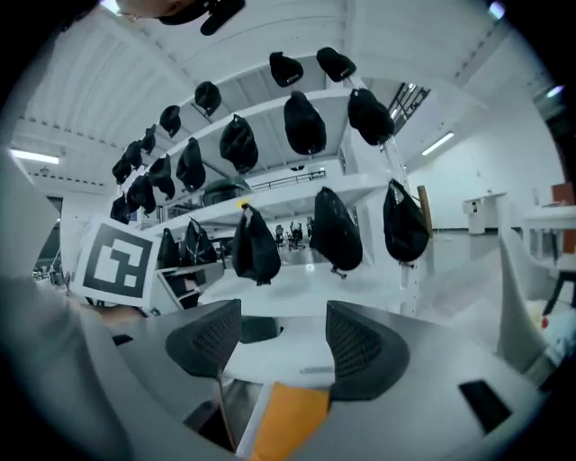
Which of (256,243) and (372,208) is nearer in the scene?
(256,243)

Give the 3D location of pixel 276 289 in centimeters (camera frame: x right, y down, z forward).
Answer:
(-3.7, 25.6, 60.5)

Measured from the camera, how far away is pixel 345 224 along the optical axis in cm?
31.1

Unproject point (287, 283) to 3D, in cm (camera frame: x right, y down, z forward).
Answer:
(1.4, 25.1, 67.5)

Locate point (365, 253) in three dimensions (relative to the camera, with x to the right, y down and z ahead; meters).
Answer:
(0.545, 0.127, 0.826)

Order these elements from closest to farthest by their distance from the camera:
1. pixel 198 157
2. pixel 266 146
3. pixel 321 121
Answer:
pixel 321 121
pixel 198 157
pixel 266 146

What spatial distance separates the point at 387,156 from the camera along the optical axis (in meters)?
0.382

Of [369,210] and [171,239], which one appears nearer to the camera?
[171,239]

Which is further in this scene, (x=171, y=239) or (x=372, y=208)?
(x=372, y=208)

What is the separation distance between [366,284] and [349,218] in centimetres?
36.2

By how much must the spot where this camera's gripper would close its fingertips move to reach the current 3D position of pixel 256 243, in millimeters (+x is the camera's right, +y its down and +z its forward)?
(-78, -25, 301)

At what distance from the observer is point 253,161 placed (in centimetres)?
45.3

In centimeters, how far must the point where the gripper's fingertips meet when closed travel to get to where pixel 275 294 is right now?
48.1

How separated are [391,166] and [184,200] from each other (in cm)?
168.5

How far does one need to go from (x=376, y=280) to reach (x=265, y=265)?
495 millimetres

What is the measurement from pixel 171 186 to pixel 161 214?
3.694 feet

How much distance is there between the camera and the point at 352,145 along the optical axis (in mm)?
764

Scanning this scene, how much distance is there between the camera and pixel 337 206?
0.322 metres

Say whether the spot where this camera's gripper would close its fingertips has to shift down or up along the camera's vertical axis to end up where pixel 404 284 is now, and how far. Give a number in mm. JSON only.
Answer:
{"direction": "down", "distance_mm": 132}

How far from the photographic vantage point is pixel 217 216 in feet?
1.599

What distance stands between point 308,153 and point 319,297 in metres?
0.523

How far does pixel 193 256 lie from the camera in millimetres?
447

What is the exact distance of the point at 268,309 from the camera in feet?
1.526

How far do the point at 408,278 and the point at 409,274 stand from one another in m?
0.018

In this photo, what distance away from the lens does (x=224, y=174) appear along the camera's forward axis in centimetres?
99.1

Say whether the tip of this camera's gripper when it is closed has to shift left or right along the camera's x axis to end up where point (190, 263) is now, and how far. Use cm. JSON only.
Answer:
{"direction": "left", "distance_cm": 36.8}

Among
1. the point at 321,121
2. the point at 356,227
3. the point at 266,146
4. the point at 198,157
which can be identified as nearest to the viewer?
the point at 321,121
